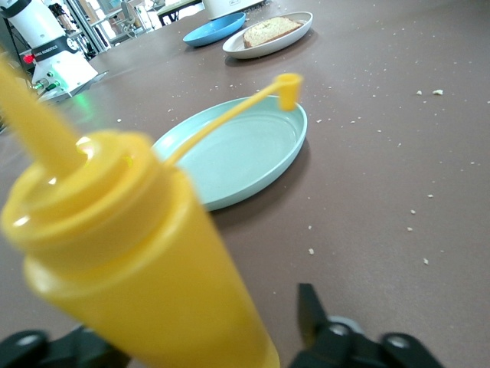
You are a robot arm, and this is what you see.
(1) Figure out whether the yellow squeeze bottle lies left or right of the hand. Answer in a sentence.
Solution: Pretty sure it's left.
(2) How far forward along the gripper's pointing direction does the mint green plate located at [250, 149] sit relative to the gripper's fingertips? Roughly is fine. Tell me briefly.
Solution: Something like 7 inches.
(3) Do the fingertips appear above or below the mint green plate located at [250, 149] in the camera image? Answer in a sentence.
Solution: In the camera image, the fingertips are below the mint green plate located at [250, 149].
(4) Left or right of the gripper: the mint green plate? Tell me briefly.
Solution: Should be right.
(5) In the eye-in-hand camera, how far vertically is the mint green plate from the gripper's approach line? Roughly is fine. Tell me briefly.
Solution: Just 3 inches up.
